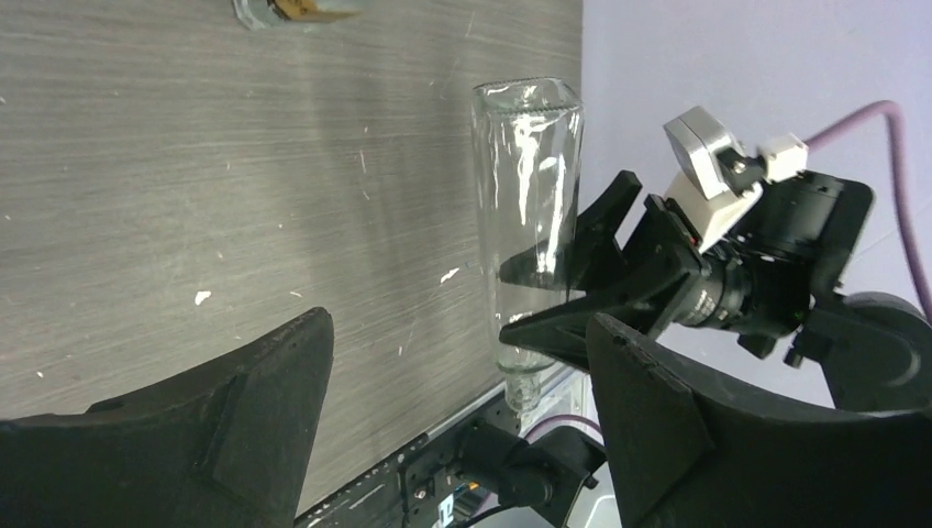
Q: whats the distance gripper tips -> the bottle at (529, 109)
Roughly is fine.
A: Approx. 5 inches
